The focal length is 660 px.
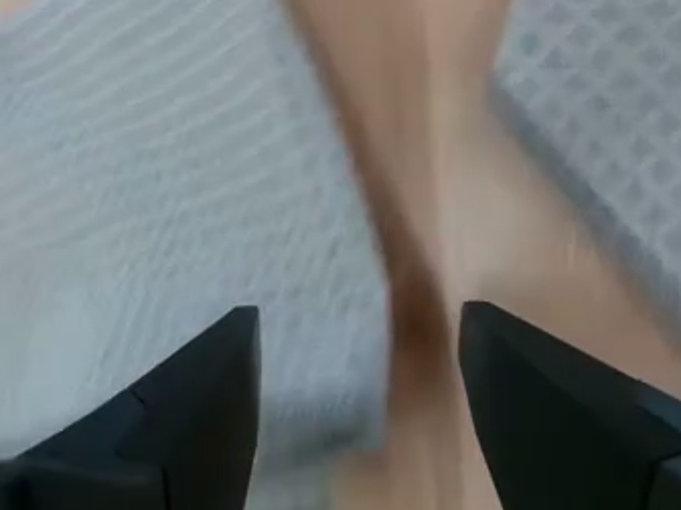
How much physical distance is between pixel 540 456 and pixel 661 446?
0.02 meters

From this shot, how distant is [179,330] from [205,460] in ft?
0.44

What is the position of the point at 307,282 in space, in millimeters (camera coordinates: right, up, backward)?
(-10, -7, -181)

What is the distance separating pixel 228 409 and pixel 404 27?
0.12 m

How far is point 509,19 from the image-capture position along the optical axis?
0.495 feet

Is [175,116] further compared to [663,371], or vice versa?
[175,116]

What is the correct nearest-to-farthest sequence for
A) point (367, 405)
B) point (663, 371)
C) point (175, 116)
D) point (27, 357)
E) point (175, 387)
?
point (175, 387), point (663, 371), point (367, 405), point (175, 116), point (27, 357)

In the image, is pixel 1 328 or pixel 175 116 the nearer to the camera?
pixel 175 116

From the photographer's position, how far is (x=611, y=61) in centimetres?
14.5

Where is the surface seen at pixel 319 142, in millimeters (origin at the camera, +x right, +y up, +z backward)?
(-6, 31, -181)

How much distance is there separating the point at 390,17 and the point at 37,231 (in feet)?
0.47

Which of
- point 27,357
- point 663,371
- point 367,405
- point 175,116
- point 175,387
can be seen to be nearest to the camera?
point 175,387

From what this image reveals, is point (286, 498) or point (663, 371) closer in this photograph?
point (663, 371)

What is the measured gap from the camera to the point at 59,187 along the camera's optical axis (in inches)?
8.68

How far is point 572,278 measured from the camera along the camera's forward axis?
6.18 inches

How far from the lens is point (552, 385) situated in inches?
3.03

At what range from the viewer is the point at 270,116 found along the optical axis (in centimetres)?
18.6

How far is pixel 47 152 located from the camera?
223 millimetres

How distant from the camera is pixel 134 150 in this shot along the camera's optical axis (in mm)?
206

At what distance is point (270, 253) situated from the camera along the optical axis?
0.609ft

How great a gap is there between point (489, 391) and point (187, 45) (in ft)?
0.49

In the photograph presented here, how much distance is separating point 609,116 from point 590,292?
0.132 ft

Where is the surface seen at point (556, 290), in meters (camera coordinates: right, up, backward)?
(0.050, -0.008, -0.159)
